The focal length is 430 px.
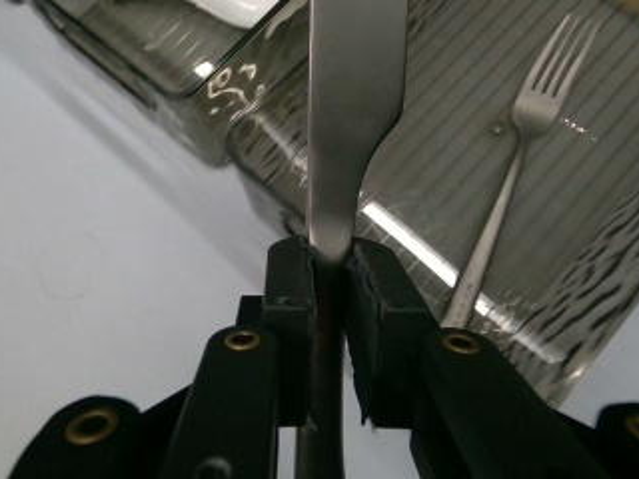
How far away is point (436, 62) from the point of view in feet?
0.863

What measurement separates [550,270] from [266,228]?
15.0 cm

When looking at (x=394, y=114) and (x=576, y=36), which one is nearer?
(x=394, y=114)

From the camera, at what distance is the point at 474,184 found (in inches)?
9.66

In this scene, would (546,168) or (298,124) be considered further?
(546,168)

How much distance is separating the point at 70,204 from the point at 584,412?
29.0 cm

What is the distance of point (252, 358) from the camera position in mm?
65

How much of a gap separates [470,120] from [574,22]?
0.299ft

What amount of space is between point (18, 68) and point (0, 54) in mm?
18

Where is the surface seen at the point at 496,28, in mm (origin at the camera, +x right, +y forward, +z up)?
(106, 270, 127)

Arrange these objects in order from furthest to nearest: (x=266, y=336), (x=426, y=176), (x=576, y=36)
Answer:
(x=576, y=36)
(x=426, y=176)
(x=266, y=336)

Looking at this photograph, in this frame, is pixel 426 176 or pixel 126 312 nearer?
pixel 126 312

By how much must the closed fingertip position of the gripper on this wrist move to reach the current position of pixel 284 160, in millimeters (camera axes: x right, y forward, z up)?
(-19, 129, 53)

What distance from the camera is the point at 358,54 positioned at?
86mm

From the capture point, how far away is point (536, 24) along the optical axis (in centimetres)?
27.1

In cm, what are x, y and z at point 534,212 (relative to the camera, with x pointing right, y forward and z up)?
(11.4, 24.1, 1.4)

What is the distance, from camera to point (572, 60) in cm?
26.3

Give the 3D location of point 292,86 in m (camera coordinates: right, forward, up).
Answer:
(-0.013, 0.198, 0.070)

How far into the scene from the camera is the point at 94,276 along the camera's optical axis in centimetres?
23.0

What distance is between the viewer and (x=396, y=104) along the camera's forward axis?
8.8 centimetres

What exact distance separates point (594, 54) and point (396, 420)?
0.276 metres

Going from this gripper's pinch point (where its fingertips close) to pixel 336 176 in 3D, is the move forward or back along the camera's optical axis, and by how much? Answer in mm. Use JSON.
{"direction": "back", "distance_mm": 23}

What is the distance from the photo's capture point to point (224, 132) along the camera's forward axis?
0.717 feet

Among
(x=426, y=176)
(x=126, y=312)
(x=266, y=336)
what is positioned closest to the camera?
(x=266, y=336)

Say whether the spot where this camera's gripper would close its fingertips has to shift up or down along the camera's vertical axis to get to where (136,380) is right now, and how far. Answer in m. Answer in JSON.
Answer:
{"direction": "down", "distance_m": 0.065}

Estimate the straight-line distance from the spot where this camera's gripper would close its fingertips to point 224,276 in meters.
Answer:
0.129

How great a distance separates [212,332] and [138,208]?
0.272ft
